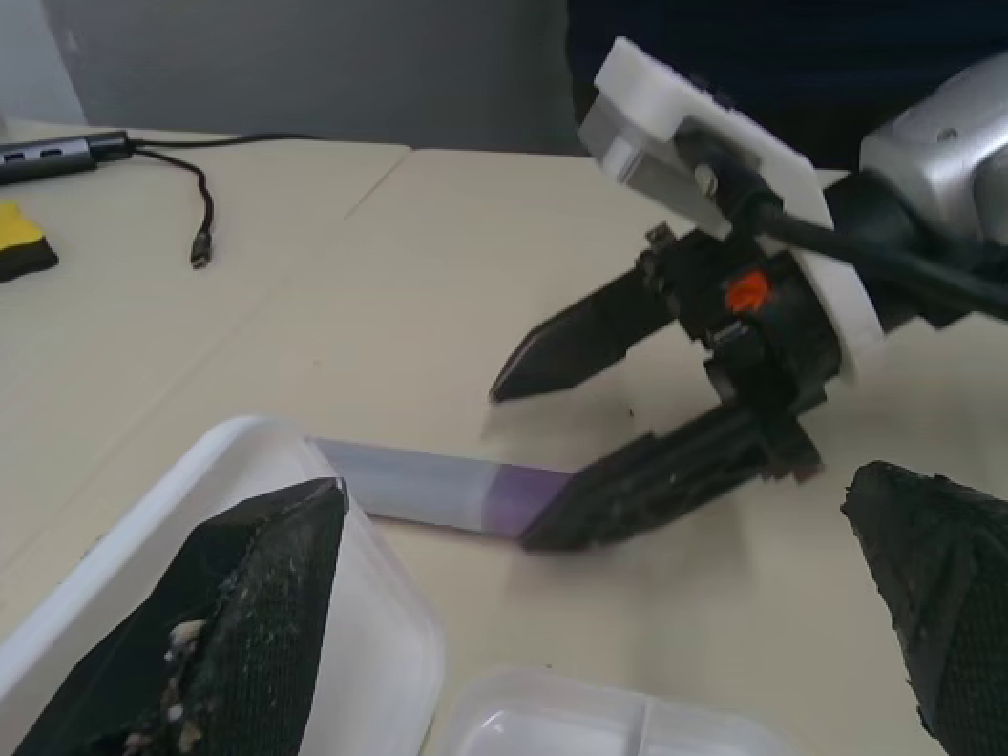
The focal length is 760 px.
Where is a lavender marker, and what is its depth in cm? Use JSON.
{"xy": [489, 499], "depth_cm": 24.4}
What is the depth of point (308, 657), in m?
0.09
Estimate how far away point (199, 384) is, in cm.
31.8
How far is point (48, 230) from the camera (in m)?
0.44
